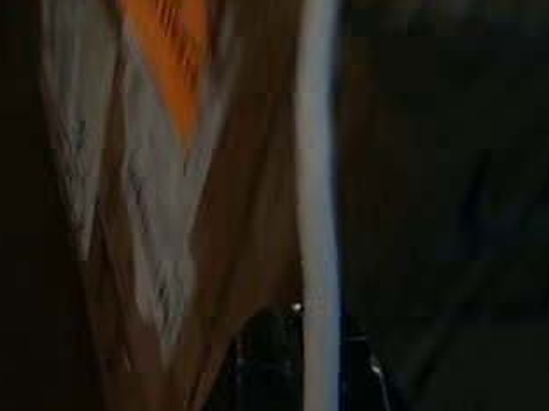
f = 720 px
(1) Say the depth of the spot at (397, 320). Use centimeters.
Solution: 12.1
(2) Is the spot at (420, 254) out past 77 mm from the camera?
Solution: yes
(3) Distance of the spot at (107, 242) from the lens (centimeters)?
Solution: 21.4
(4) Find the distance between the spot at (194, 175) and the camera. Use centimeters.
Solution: 12.8
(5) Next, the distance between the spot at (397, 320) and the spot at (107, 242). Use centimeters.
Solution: 11.8
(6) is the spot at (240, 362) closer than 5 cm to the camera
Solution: no
